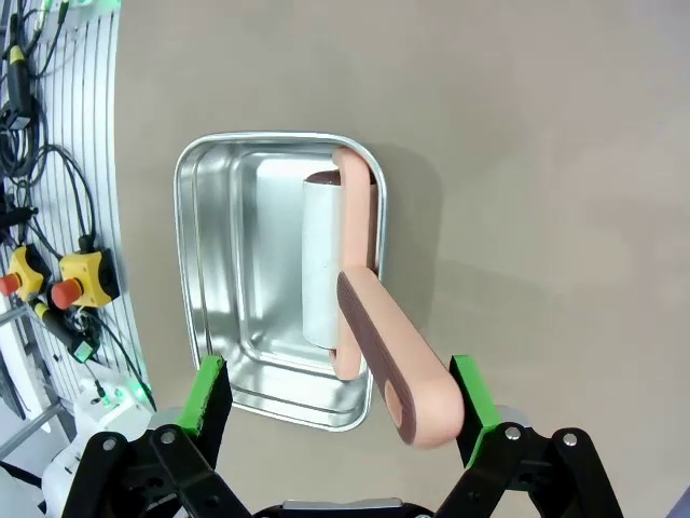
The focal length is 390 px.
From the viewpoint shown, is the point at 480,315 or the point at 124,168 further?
the point at 124,168

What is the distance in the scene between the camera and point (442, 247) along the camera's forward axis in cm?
24.5

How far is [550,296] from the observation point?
0.235 m

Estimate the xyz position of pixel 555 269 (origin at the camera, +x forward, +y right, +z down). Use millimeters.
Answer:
(229, 135, 2)

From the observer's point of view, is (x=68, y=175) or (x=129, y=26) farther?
(x=68, y=175)

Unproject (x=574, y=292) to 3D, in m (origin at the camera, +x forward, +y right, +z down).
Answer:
(0.230, 0.151, 0.018)

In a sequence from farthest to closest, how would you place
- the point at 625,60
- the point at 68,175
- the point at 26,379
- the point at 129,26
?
the point at 26,379
the point at 68,175
the point at 129,26
the point at 625,60

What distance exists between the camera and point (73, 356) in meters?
0.538

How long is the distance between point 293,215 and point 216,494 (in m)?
0.206

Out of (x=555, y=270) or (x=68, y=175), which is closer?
(x=555, y=270)

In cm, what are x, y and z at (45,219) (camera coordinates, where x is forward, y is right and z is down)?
(54.8, -53.4, -8.2)

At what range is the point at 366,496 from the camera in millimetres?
334

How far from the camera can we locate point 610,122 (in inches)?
7.55

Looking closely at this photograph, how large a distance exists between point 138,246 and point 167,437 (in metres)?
0.262

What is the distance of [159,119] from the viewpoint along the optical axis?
0.270 m

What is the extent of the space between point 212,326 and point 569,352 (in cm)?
25.6

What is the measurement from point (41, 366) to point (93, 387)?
0.252 m

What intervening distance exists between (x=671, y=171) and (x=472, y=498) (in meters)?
0.242

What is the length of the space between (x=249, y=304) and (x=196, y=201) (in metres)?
0.093

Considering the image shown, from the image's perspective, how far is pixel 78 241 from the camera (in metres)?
0.538

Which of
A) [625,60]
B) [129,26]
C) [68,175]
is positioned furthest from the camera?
[68,175]

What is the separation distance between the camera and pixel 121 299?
54.6cm

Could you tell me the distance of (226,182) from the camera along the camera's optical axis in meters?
0.258
